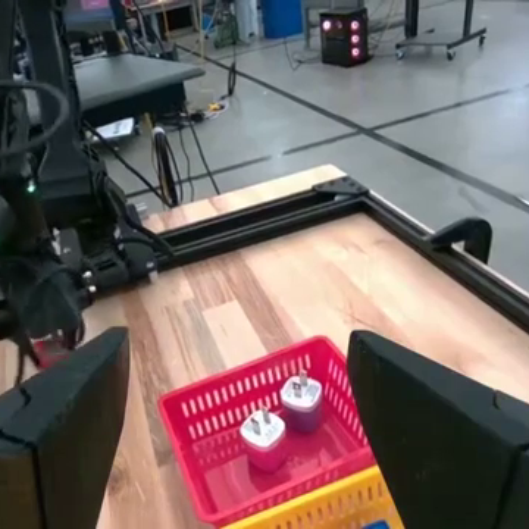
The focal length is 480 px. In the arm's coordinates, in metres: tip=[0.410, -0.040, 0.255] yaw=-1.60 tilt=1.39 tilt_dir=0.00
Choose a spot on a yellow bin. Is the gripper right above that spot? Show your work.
Yellow bin: at (350, 506)
Where the gripper would land: below the image
Error right in the image: about 0.046 m
Error up in the image: about 0.093 m
Image right, in the arm's axes = (cos(yaw), sin(yaw)) = (cos(-1.60), sin(-1.60)) = (-0.029, -1.000)
Image up, in the arm's axes = (-sin(yaw), cos(yaw)) = (1.000, -0.029)
Move = error right * image right + error up * image up = 0.046 * (-0.029, -1.000) + 0.093 * (1.000, -0.029) = (0.092, -0.049) m
New position = tip + move = (0.410, -0.040) + (0.092, -0.049) = (0.502, -0.089) m
Distance to move = sqrt(0.092^2 + (-0.049)^2) = 0.104 m
Lined up (within 0.02 m)? 0.104 >= 0.02, so no
